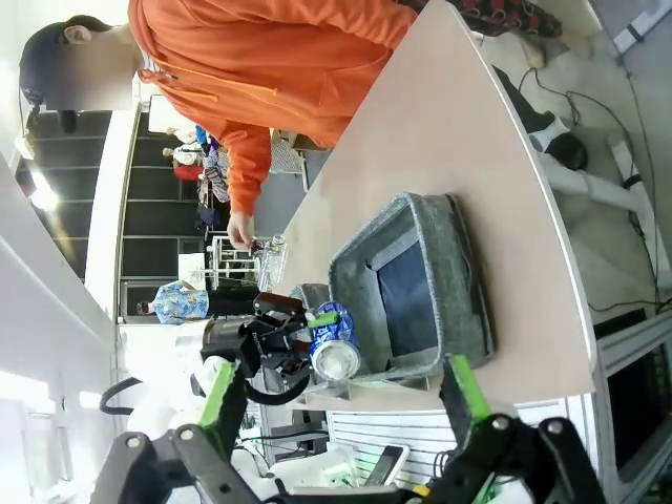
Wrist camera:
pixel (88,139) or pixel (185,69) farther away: Pixel (88,139)
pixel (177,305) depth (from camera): 4.29 m
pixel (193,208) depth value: 6.52 m
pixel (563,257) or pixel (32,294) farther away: Pixel (32,294)
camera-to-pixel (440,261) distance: 0.42 m
